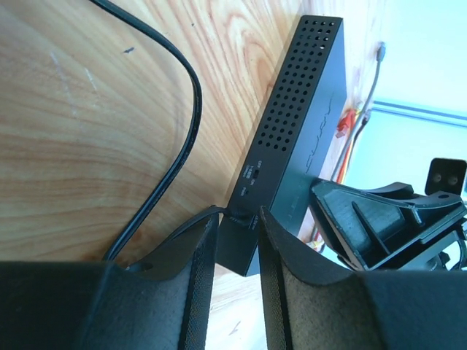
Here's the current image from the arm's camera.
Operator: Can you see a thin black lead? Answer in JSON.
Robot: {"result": true}
